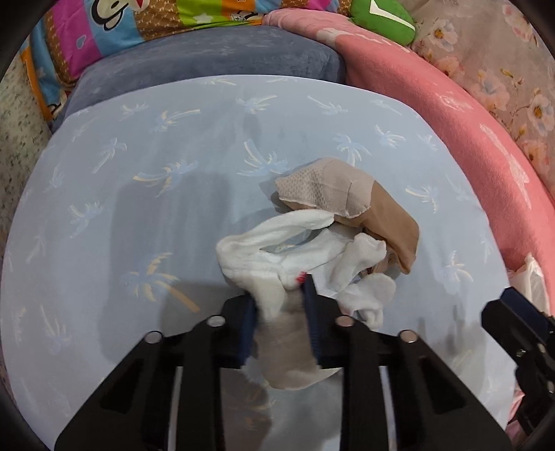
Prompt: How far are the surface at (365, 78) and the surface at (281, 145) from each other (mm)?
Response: 442 millimetres

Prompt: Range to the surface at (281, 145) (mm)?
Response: 184 millimetres

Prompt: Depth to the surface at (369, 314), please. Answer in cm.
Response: 11.5 centimetres

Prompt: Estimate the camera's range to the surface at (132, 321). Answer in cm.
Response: 10.0 centimetres

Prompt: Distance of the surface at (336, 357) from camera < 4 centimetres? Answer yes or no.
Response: no

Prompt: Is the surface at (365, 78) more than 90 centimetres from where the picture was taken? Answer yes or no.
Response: no

